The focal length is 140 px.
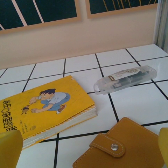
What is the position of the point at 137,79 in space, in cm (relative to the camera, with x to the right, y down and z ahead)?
(11.3, -1.0, 29.1)

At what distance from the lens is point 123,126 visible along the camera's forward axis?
0.653 feet

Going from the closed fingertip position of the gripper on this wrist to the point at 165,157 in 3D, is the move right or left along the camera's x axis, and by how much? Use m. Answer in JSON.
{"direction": "right", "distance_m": 0.047}

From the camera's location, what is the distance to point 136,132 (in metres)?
0.185

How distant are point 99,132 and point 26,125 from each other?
0.119 m

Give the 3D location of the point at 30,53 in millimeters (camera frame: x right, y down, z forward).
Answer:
(-184, -104, 479)

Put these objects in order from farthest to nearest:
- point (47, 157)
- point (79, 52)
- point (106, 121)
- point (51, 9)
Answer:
point (79, 52) → point (51, 9) → point (106, 121) → point (47, 157)

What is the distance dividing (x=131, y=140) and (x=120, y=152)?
0.023 meters

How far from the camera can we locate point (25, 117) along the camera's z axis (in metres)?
0.244

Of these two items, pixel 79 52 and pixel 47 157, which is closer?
pixel 47 157

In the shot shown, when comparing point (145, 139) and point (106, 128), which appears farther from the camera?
point (106, 128)

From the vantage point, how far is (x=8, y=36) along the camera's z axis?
0.445 m

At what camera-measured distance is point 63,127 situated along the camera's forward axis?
222 millimetres

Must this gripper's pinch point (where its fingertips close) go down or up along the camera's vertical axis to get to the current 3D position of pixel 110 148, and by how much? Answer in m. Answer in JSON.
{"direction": "down", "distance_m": 0.046}

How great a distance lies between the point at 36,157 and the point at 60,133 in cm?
4.7

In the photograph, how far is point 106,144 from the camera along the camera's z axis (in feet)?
0.586

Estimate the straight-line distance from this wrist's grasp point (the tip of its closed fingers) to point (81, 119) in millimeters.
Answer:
142

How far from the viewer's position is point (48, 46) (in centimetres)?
46.9

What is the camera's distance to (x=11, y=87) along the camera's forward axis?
0.362 metres

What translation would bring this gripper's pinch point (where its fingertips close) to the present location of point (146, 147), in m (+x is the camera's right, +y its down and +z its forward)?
(0.073, 0.042, 0.072)

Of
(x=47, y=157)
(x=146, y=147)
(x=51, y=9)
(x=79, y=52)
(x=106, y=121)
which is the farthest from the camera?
(x=79, y=52)

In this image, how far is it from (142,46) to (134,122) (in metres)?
0.322

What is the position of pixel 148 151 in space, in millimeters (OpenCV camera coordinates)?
(77, 80, 162)

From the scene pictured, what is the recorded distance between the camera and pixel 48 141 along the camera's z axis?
21.5 cm

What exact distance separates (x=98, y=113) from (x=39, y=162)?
11.8 cm

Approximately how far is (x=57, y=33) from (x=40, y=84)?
0.191 meters

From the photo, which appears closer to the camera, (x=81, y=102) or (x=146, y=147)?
(x=146, y=147)
